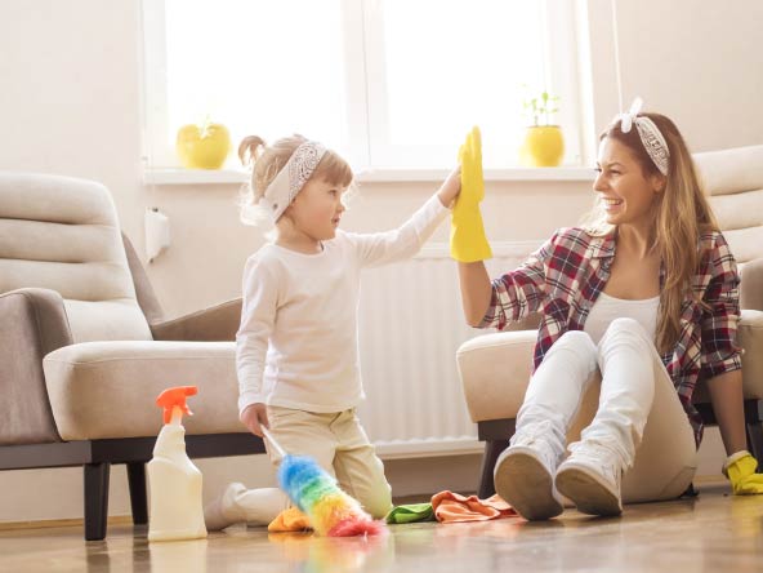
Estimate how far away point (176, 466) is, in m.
1.864
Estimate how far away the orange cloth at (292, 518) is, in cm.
196.5
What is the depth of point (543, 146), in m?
3.764
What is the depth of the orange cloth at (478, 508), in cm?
192.4
